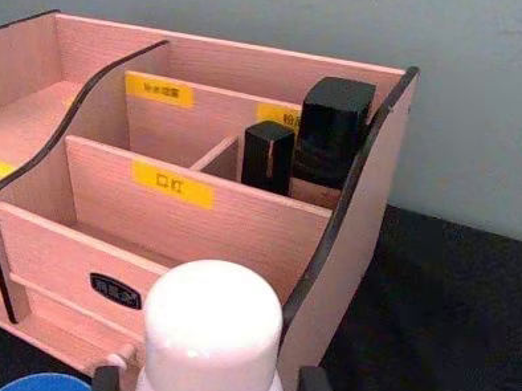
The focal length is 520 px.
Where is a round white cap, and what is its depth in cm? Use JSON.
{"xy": [212, 316], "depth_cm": 12.5}
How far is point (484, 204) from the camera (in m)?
0.399
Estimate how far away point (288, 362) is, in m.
0.215
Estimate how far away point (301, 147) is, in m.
0.244
